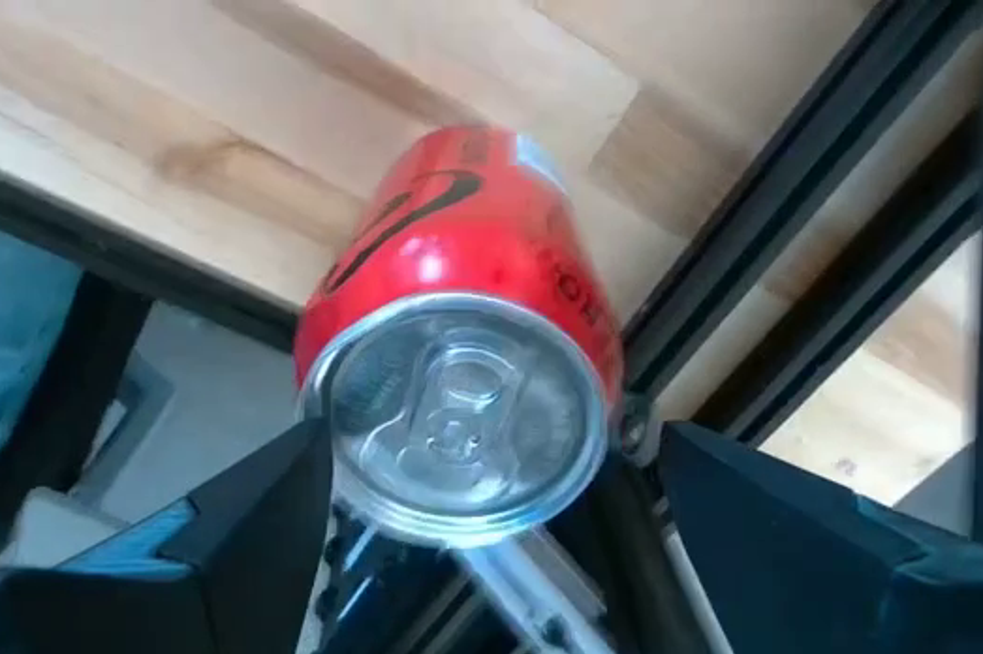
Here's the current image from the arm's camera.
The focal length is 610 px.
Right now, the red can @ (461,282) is 3.1 cm from the gripper tips.
